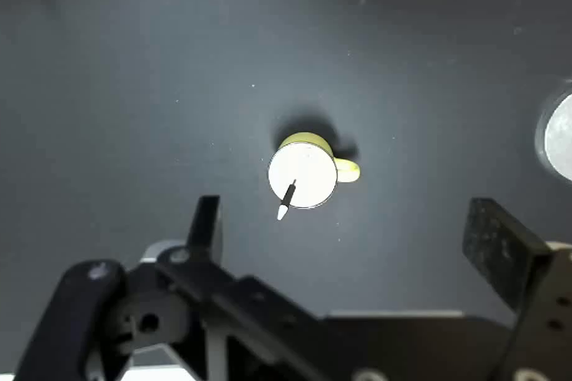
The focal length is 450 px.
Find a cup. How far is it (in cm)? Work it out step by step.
Position in the image: (304, 168)
Endpoints: (274, 192), (332, 151)
Span in the image = √((332 − 274)² + (192 − 151)²) = 71 px
Physical span ≈ 9.9 cm
Depth = focal length × physical span ÷ span in the image = 450 × 9.9 ÷ 71 = 62.7 cm
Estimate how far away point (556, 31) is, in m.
0.603
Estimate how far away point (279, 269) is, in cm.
75.9
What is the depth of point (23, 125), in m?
0.743
